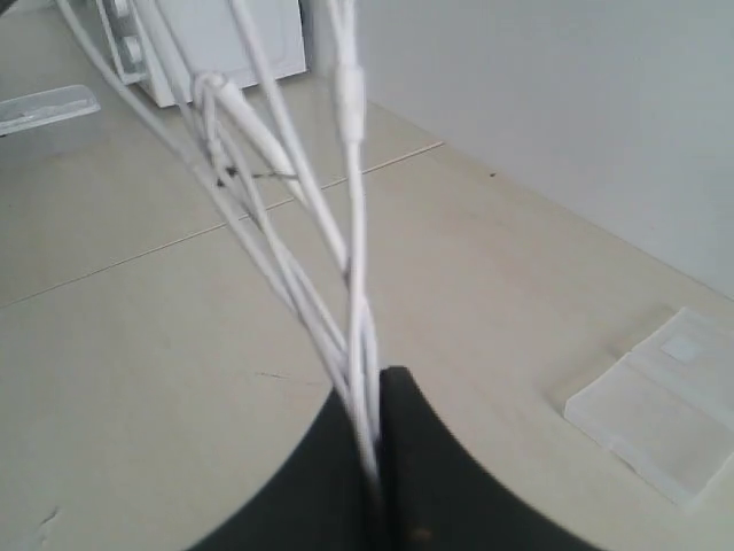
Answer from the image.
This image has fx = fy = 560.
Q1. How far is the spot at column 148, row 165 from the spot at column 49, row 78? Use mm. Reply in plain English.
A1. The segment joining the spot at column 148, row 165 and the spot at column 49, row 78 has a length of 496 millimetres.

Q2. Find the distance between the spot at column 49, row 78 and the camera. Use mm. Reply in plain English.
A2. The camera sees the spot at column 49, row 78 at a depth of 1176 millimetres.

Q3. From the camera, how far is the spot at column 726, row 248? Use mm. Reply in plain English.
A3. Relative to the camera, the spot at column 726, row 248 sits at a depth of 572 millimetres.

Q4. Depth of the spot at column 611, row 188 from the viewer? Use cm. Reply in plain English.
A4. The distance between the lens and the spot at column 611, row 188 is 65.9 centimetres.

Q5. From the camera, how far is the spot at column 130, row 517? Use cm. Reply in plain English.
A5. The camera sees the spot at column 130, row 517 at a depth of 43.3 centimetres.

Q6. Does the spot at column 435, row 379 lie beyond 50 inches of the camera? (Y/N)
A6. N

